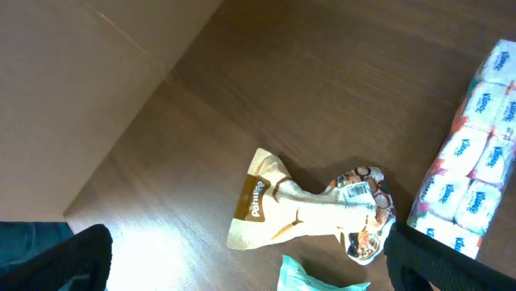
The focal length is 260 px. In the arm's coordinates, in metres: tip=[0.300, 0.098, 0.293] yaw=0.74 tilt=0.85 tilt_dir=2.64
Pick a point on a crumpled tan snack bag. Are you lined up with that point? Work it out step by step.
Crumpled tan snack bag: pixel (302, 212)
Going straight down, the gripper lands at: (331, 238)
Offset right in the picture ≈ -0.032 m
Offset up in the picture ≈ 0.032 m
Picture right, in the arm's axes = (cos(yaw), sin(yaw)) = (cos(0.74), sin(0.74)) = (0.738, 0.674)
Picture up, in the arm's axes = (-sin(yaw), cos(yaw)) = (-0.674, 0.738)
Move = offset right × picture right + offset up × picture up = -0.032 × (0.738, 0.674) + 0.032 × (-0.674, 0.738) = (-0.045, 0.002) m
Target = tip + move = (0.300, 0.098) + (-0.045, 0.002) = (0.255, 0.100) m
Length of the move = √((-0.045)² + 0.002²) = 0.045 m
Lined up (within 0.02 m)? 0.045 ≥ 0.02, so no
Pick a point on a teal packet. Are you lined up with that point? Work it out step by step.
Teal packet: pixel (297, 279)
Going straight down, the gripper lands at: (331, 238)
Offset right in the picture ≈ -0.044 m
Offset up in the picture ≈ -0.052 m
Picture right, in the arm's axes = (cos(yaw), sin(yaw)) = (cos(0.74), sin(0.74)) = (0.738, 0.674)
Picture up, in the arm's axes = (-sin(yaw), cos(yaw)) = (-0.674, 0.738)
Move = offset right × picture right + offset up × picture up = -0.044 × (0.738, 0.674) + (-0.052) × (-0.674, 0.738) = (0.003, -0.068) m
Target = tip + move = (0.300, 0.098) + (0.003, -0.068) = (0.303, 0.030) m
Length of the move = √(0.003² + (-0.068)²) = 0.068 m
Lined up (within 0.02 m)? 0.068 ≥ 0.02, so no
